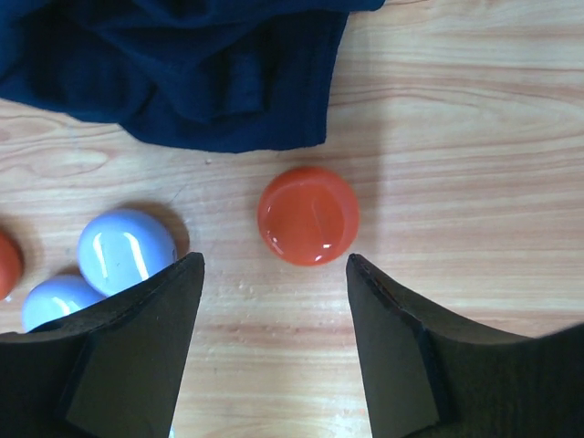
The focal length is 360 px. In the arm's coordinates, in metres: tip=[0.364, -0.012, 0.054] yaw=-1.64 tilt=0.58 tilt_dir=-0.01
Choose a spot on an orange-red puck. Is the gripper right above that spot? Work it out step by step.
Orange-red puck: at (308, 207)
Going straight down, the gripper lands at: (278, 243)
Error right in the image ≈ 0.015 m
Error up in the image ≈ 0.018 m
Image right, in the arm's axes = (cos(yaw), sin(yaw)) = (cos(-1.64), sin(-1.64)) = (-0.069, -0.998)
Image up, in the arm's axes = (-sin(yaw), cos(yaw)) = (0.998, -0.069)
Move = error right * image right + error up * image up = 0.015 * (-0.069, -0.998) + 0.018 * (0.998, -0.069) = (0.017, -0.016) m
Goal = tip + move = (0.364, -0.012) + (0.017, -0.016) = (0.381, -0.028) m
Distance to move = sqrt(0.017^2 + (-0.016)^2) = 0.023 m
Lined up (within 0.02 m)? 0.023 >= 0.02, so no
